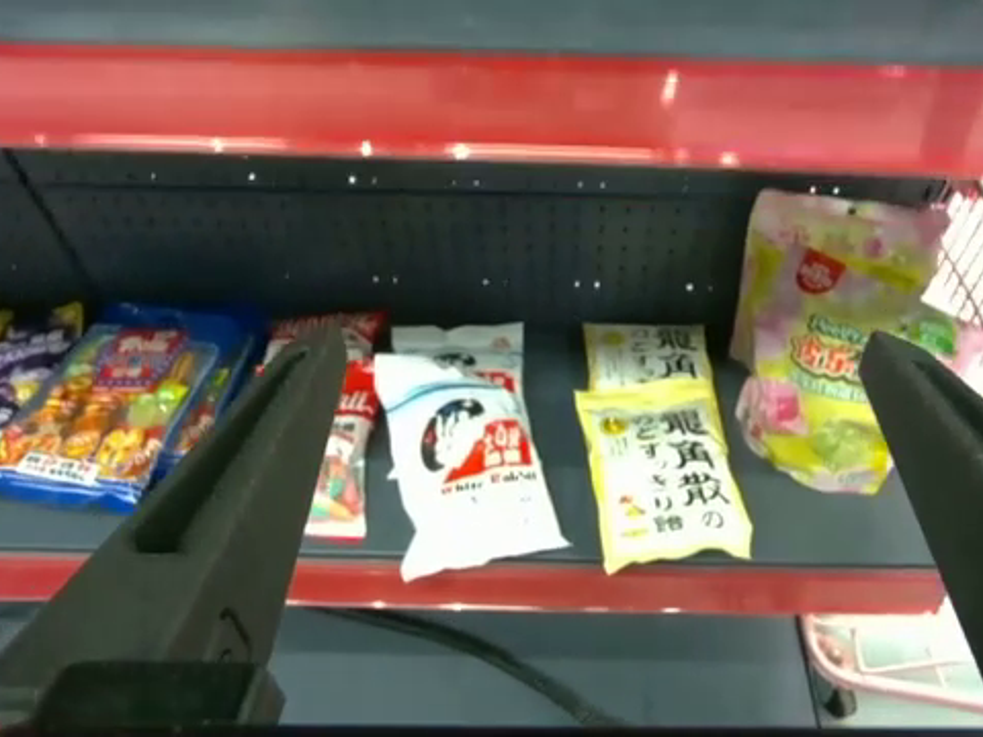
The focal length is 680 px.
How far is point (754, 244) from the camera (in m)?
0.58
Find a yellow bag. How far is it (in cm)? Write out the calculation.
Pixel: (670, 504)
Opposite edges: (595, 486), (728, 463)
Size in pixels = √((728 - 595)² + (486 - 463)²) = 135 px
Physical size ≈ 11.4 cm
Distance = focal length × physical size / size in pixels = 680 × 11.4 / 135 = 57.4 cm
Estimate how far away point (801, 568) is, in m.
0.53
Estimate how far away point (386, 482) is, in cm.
57.4
